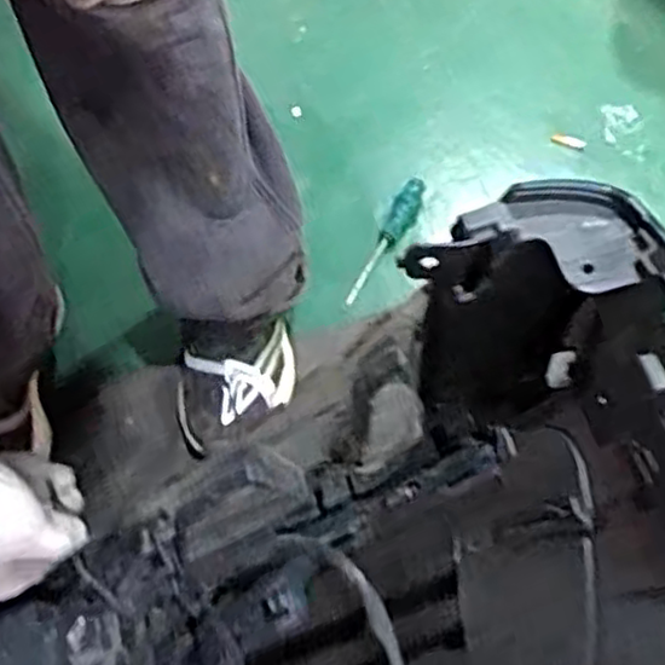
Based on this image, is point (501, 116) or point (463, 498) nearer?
point (463, 498)

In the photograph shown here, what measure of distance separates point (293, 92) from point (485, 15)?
315mm

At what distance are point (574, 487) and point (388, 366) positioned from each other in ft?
0.434

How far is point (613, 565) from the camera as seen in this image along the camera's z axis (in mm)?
471

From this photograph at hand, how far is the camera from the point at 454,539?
537mm

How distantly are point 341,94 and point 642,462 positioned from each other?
73.0 cm

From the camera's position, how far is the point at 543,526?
500 millimetres

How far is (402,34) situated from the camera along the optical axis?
1.116 meters

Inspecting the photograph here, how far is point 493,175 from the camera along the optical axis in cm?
99.1

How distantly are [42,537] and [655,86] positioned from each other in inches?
35.35

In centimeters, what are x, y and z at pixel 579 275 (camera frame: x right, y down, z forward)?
(13.7, -3.2, 44.8)

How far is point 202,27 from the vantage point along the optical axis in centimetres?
62.7

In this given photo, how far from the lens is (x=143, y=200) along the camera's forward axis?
742 mm

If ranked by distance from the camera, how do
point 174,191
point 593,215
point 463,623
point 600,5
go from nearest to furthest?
point 593,215, point 463,623, point 174,191, point 600,5

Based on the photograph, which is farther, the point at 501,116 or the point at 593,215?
the point at 501,116

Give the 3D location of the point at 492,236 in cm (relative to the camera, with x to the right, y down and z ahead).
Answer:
(9.1, -5.5, 46.1)

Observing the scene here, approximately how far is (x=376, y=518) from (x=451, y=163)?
555 millimetres

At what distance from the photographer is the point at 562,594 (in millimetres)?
488

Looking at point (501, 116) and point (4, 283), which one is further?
point (501, 116)

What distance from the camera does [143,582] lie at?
655 mm

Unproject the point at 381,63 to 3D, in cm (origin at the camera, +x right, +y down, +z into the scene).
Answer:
(6.7, -36.7, 109.1)

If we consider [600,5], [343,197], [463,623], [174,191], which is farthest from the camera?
[600,5]

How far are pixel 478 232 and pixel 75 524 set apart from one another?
35.4 cm
